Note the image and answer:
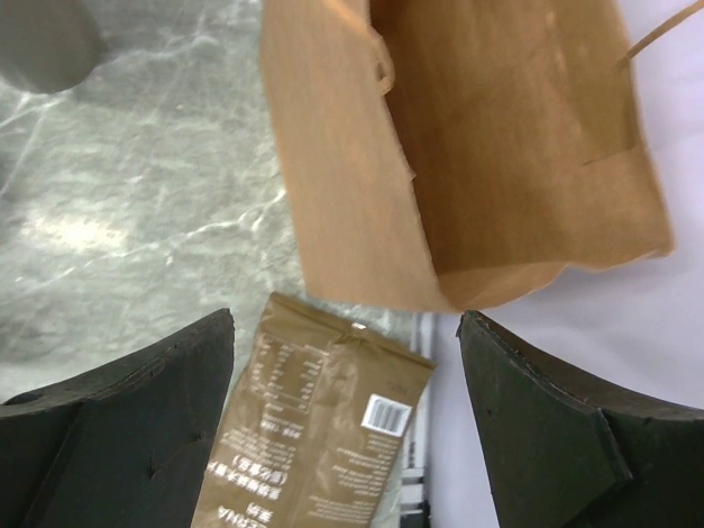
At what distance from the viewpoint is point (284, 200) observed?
1.524 feet

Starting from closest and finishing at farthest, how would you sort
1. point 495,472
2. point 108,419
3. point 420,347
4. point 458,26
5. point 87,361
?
point 108,419 < point 495,472 < point 458,26 < point 87,361 < point 420,347

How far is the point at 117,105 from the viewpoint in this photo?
429 millimetres

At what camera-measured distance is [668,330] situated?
0.26 m

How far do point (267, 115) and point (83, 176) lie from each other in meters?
0.19

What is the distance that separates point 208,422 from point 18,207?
39.9cm

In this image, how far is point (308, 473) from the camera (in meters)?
0.43

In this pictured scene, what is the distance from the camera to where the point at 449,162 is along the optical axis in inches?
15.67

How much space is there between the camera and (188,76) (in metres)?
0.45

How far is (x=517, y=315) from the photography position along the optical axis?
0.40 m

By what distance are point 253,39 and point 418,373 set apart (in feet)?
1.28

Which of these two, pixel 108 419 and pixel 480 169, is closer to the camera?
pixel 108 419

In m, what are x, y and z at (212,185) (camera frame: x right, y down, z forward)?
(-0.140, -0.079, 0.448)

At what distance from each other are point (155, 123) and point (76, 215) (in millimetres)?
115

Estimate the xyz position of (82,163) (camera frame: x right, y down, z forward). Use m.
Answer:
(-0.255, -0.095, 0.420)

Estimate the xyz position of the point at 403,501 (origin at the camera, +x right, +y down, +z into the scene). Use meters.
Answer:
(0.059, 0.272, 0.502)

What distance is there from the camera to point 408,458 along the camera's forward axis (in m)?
0.51

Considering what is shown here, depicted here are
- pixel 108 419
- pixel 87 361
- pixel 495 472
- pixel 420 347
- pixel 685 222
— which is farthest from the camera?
pixel 420 347

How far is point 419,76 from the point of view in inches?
16.45

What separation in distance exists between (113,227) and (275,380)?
213 mm

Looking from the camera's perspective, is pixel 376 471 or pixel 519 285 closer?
pixel 519 285

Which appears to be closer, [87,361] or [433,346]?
[87,361]

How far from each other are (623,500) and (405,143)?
446mm
